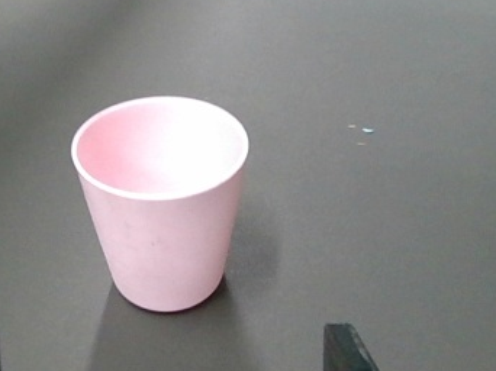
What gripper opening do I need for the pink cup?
~6.6 centimeters
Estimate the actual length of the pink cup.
~9.8 centimeters
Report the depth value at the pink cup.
~27.9 centimeters
